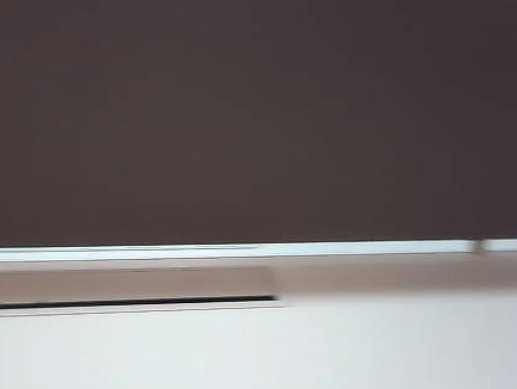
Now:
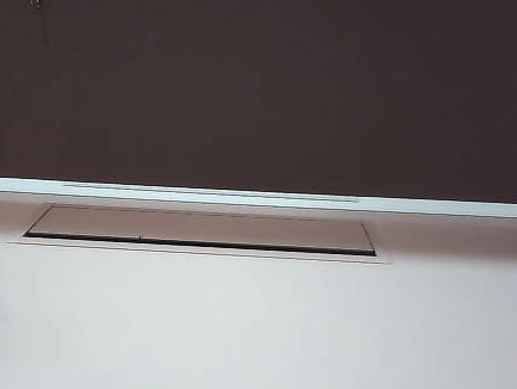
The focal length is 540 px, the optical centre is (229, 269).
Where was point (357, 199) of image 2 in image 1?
[252, 246]
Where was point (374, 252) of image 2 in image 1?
[276, 296]
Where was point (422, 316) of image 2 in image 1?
[323, 353]
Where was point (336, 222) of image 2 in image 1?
[238, 270]
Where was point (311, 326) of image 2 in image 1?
[223, 374]
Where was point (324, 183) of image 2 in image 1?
[223, 233]
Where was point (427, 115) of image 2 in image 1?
[309, 167]
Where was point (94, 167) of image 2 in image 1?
out of view
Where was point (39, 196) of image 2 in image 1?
out of view
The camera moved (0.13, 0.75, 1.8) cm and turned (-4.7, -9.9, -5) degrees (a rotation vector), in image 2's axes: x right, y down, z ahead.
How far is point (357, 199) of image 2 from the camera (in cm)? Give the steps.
Match in image 1: (252, 246)
Lens distortion: small
Without the rotation = (252, 246) rotated by (4.7, 9.9, 5) degrees = (352, 207)
Shift in y = 207 − 199 = 8 px, too small to triangulate
Depth ≈ 67.6 cm
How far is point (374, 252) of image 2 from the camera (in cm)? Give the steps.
Match in image 1: (276, 296)
Lens distortion: small
Without the rotation = (276, 296) rotated by (4.7, 9.9, 5) degrees = (372, 260)
Shift in y = 260 − 252 = 8 px, too small to triangulate
Depth ≈ 57.5 cm
